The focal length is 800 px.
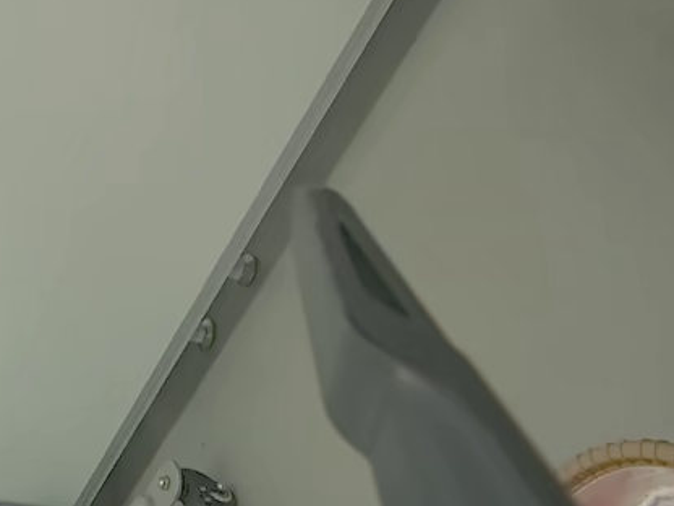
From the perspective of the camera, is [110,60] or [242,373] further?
[242,373]

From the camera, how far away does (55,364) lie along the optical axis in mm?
828

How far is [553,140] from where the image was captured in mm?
646

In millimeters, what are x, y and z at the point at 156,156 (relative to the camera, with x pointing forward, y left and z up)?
(728, 162, 87)

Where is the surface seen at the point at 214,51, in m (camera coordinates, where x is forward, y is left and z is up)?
(0.690, 0.102, 0.176)

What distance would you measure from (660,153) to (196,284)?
44.3cm

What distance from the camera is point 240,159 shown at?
766 millimetres

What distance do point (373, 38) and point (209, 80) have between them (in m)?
0.156

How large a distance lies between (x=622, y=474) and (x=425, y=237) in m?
0.345

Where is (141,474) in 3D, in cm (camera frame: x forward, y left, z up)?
(98.1, 23.3, -26.9)

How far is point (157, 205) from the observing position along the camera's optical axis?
0.762m

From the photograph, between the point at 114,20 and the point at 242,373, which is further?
the point at 242,373

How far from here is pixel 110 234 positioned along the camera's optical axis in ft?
2.489

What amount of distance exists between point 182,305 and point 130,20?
1.068ft

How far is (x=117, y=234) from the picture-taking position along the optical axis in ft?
2.498

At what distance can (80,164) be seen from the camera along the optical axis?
2.303 feet

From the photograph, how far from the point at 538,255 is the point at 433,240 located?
10.6cm

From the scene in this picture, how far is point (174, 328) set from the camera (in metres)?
0.864

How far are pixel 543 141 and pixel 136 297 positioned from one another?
0.410 m

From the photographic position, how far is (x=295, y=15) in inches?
27.52
